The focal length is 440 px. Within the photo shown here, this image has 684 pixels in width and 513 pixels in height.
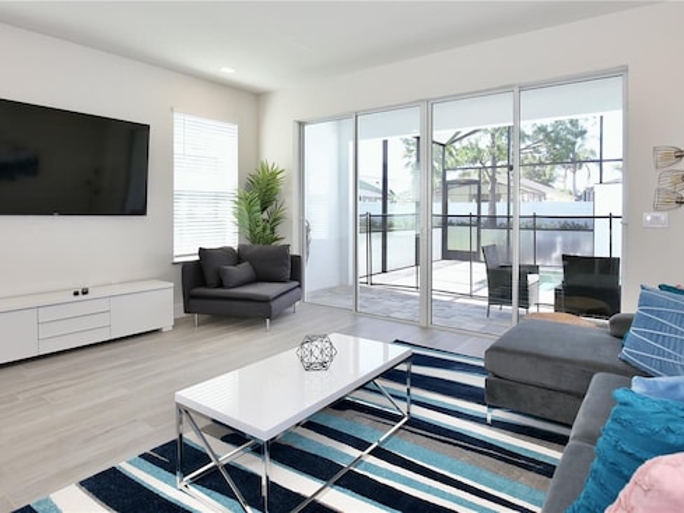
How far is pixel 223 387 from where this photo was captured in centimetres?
217

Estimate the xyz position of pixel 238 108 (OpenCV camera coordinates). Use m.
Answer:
(-1.40, -2.02, 6.14)

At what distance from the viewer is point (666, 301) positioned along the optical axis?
216 cm

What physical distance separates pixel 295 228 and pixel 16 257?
9.99ft

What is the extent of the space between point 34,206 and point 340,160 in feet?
10.9

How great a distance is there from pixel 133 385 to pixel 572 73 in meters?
4.43

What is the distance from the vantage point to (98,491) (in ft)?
6.67

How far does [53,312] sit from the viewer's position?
4.00 meters

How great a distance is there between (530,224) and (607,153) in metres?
0.89

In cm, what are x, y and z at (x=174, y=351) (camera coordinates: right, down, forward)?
(-152, 87, 413)

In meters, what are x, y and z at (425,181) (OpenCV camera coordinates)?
(0.93, -0.83, 4.83)

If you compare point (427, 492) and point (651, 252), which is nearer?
point (427, 492)

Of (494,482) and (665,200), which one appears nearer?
(494,482)

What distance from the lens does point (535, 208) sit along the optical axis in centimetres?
412

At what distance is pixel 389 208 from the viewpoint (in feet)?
17.3

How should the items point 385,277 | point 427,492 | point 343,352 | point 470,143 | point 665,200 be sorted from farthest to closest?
point 385,277, point 470,143, point 665,200, point 343,352, point 427,492

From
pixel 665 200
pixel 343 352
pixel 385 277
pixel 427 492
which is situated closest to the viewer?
pixel 427 492

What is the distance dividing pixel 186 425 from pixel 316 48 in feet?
12.2

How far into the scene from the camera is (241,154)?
20.4 feet

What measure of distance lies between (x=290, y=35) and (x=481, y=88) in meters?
1.94

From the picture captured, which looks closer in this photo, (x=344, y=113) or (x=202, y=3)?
(x=202, y=3)

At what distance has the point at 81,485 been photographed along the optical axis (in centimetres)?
209

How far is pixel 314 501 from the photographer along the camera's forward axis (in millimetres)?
1906
